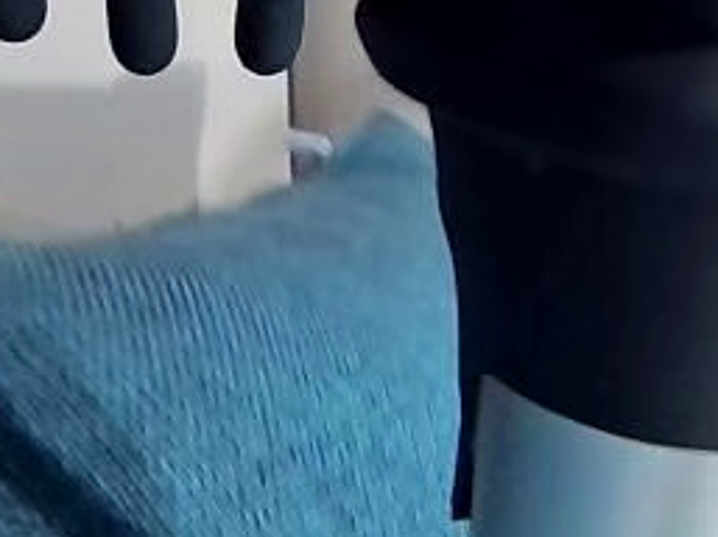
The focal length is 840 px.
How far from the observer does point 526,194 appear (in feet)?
0.21

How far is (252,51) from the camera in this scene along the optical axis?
16.1 cm

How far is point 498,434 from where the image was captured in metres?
0.08

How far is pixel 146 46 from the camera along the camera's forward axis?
6.32 inches

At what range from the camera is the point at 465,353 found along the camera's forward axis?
78 mm

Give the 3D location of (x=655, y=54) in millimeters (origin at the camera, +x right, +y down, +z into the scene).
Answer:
(19, -14, 54)

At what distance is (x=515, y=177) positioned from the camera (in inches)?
2.46

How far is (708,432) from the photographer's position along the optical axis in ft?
0.22

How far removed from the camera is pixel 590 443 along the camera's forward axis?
0.07 meters

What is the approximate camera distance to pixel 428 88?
0.06 metres
